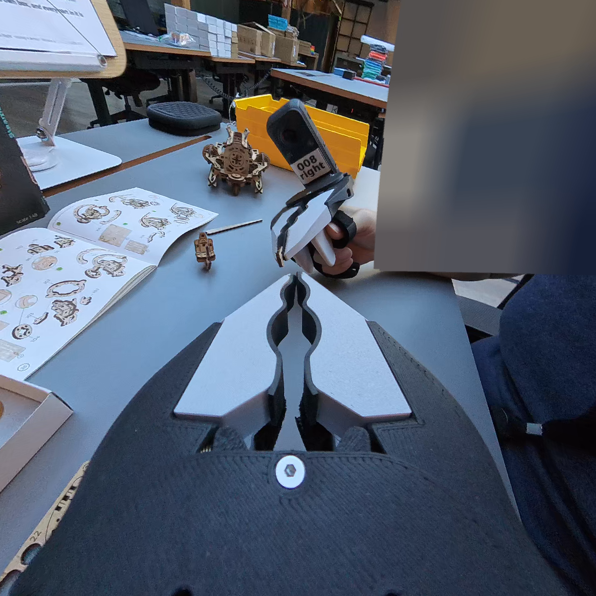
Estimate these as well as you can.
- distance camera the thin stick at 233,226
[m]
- 0.371 metres
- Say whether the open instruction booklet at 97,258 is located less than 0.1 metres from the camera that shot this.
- Nope
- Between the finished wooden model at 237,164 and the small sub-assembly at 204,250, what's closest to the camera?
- The small sub-assembly
